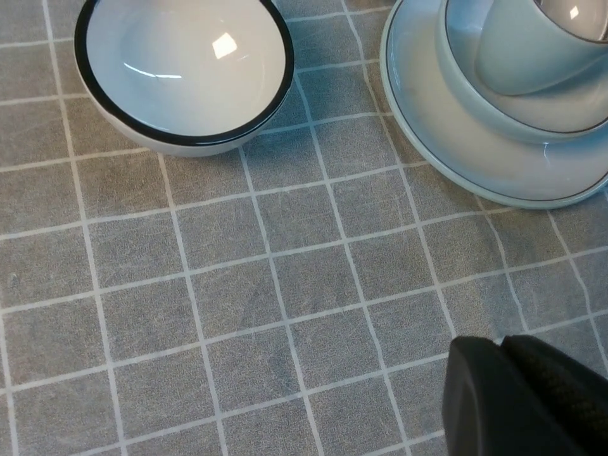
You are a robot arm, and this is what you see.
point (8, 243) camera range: 294 mm
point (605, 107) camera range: 361 mm
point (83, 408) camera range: 279 mm
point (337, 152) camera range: 359 mm
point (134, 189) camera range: 320 mm
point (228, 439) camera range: 293 mm
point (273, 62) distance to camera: 313 mm
